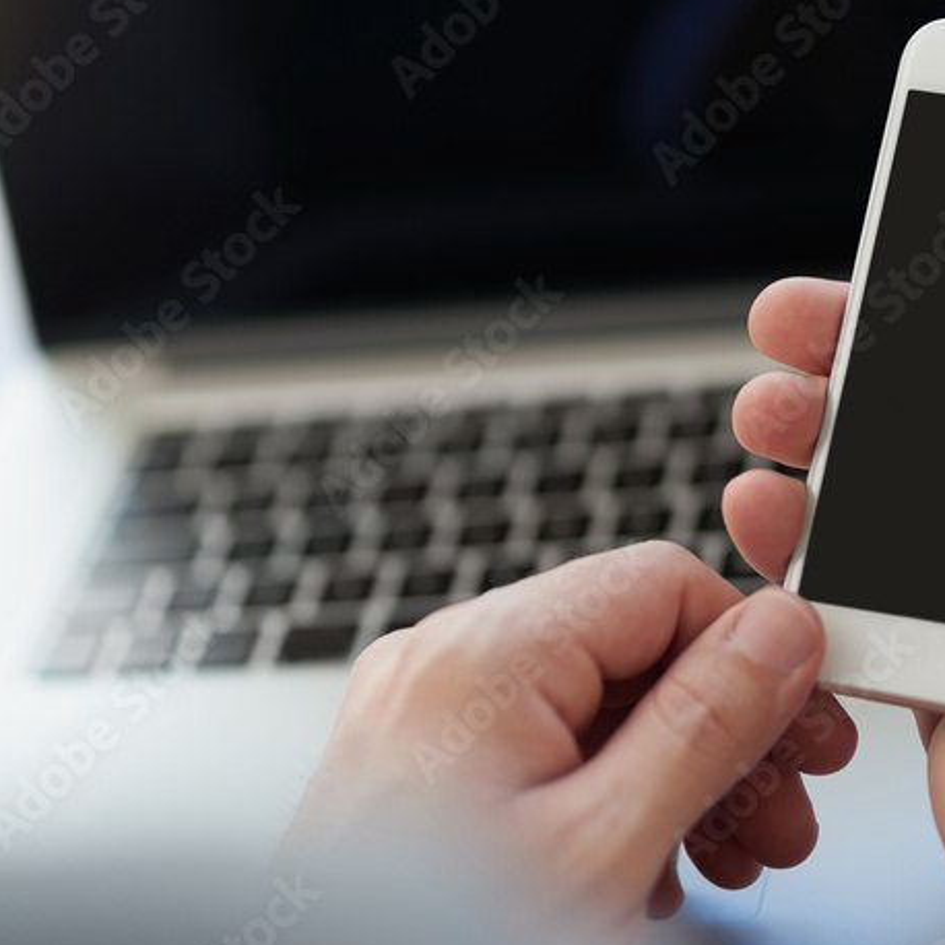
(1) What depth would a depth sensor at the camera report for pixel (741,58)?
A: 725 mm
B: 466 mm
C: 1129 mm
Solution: A
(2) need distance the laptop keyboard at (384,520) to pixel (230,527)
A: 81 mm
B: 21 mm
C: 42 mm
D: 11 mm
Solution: C
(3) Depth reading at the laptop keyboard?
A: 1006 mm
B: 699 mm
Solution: B
